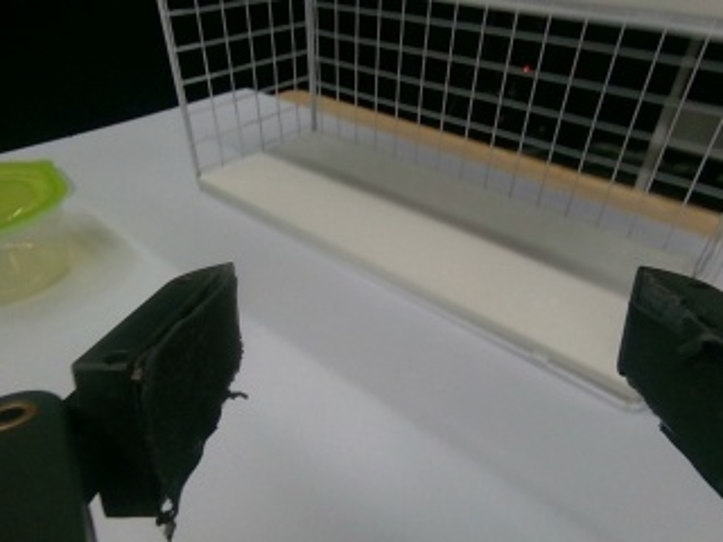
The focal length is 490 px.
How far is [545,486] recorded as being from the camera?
23.0 centimetres

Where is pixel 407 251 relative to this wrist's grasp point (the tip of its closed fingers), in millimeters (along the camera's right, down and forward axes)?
(21, -21, 248)

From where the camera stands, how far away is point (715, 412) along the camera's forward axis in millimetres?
68

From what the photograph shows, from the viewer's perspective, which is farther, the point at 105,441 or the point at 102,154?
the point at 102,154

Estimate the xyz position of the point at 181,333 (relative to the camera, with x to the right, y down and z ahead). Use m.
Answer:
(-0.027, 0.009, 0.074)

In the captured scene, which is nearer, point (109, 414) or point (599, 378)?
point (109, 414)

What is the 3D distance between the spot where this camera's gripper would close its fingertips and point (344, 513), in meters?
0.150

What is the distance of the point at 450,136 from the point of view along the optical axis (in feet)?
1.887

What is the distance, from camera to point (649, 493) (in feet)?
0.744

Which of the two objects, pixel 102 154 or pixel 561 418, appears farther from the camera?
pixel 102 154

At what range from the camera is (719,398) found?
67 mm

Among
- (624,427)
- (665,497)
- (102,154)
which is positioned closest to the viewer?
(665,497)

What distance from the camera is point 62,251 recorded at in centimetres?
37.3

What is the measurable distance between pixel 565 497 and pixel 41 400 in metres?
0.229

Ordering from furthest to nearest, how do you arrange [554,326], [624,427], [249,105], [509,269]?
1. [249,105]
2. [509,269]
3. [554,326]
4. [624,427]

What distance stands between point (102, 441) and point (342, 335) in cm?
24.8

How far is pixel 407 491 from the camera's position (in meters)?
0.229

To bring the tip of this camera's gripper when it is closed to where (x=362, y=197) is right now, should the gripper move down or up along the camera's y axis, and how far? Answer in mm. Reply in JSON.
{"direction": "up", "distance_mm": 70}

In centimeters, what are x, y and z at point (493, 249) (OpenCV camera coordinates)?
(9.9, -1.6, 36.4)

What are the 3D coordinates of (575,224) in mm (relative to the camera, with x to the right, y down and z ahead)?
(174, -38, 392)

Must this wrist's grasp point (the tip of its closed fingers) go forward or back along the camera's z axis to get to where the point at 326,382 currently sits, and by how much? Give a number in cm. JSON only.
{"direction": "forward", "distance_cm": 16.9}

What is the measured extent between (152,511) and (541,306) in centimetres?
28.4

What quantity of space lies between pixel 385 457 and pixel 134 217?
0.305 meters

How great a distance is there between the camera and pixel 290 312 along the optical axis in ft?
1.080

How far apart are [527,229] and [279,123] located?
34.4cm

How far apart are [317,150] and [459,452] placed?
13.60 inches

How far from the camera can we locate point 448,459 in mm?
242
